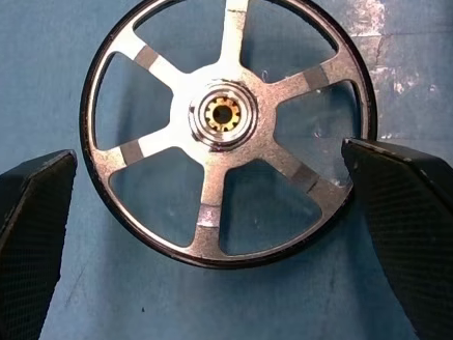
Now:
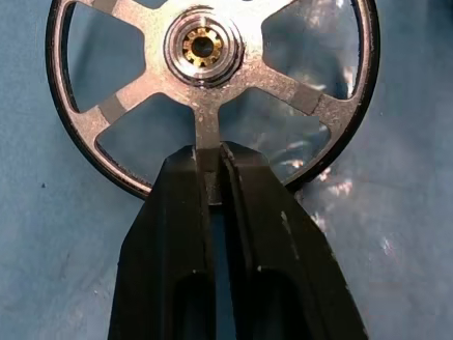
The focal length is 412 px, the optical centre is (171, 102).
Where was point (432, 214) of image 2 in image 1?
out of view
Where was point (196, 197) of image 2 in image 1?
on the gripper
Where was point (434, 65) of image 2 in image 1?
out of view
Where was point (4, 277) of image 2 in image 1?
out of view
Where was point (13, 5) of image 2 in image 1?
hidden
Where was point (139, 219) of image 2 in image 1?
on the gripper
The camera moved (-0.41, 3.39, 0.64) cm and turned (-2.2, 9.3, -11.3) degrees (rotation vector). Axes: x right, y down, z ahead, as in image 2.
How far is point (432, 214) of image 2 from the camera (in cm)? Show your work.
Same point in image 1: out of view, so can't triangulate
Depth ≈ 10.9 cm
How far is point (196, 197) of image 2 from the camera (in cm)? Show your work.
Same point in image 1: it moves with the camera, so can't triangulate
Depth ≈ 7.5 cm
